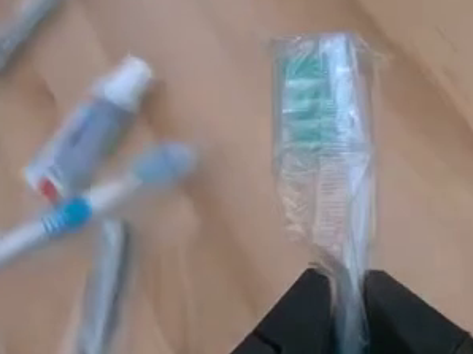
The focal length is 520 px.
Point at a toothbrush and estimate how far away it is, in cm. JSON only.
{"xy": [165, 164], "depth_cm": 27.3}
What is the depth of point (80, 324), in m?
0.283
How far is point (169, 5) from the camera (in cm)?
31.7
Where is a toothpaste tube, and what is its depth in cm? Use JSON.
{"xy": [59, 173], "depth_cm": 30.0}
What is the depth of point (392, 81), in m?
0.264
